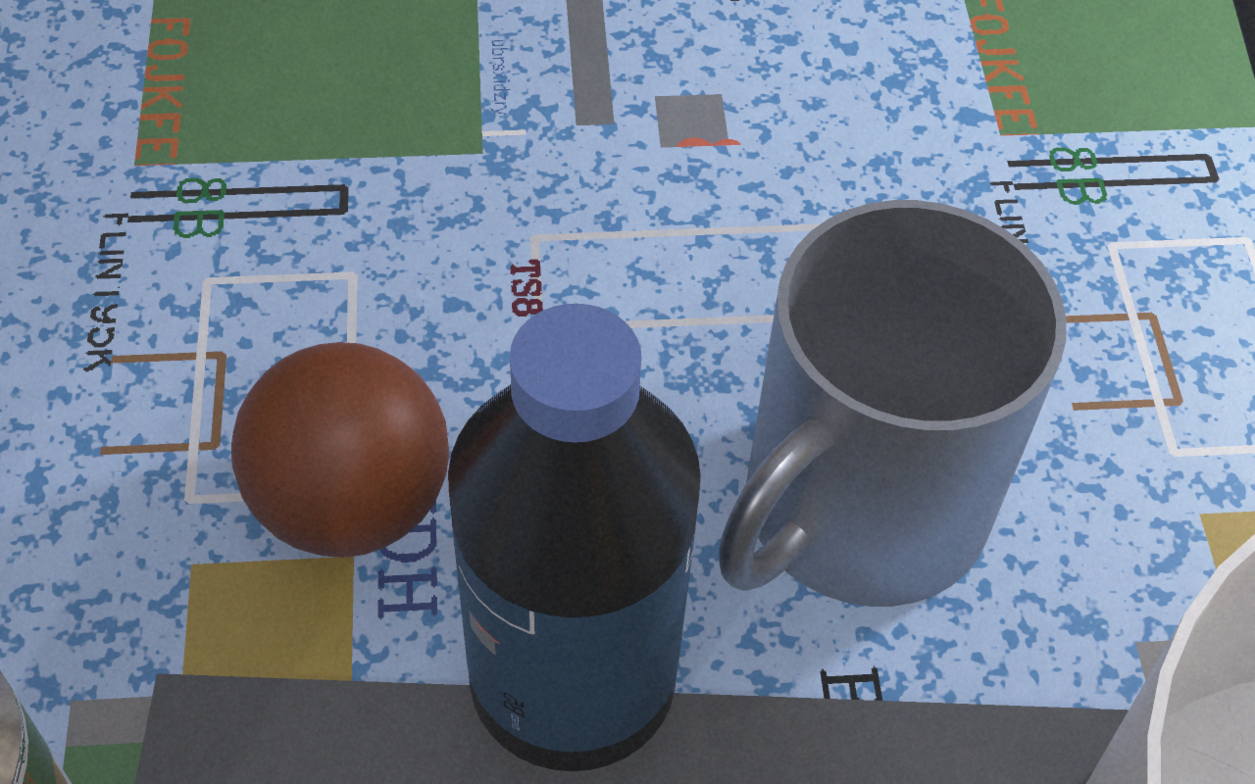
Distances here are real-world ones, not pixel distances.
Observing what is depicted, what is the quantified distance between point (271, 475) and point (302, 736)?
79 mm

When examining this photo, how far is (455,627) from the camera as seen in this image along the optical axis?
1.756ft

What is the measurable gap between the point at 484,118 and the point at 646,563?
290 mm

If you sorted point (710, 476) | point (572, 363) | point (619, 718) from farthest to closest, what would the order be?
point (710, 476), point (619, 718), point (572, 363)

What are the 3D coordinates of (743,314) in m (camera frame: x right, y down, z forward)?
(0.041, -0.028, 0.609)

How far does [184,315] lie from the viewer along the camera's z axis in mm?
601

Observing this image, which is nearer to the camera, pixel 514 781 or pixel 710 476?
pixel 514 781

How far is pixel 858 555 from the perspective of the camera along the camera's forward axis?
0.52 metres

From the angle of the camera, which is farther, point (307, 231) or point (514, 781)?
point (307, 231)

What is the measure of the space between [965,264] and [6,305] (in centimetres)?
33.1

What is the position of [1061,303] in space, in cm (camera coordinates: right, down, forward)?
(12.3, -2.5, 48.6)

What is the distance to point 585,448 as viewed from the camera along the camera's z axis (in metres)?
0.40

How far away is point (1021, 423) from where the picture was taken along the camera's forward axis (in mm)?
475

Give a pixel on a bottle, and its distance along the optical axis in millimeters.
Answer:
[574, 544], 407 millimeters

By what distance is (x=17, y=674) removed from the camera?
0.52 meters

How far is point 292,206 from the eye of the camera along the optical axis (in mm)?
631

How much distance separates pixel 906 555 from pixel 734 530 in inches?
2.67

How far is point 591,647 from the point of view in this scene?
1.446 feet
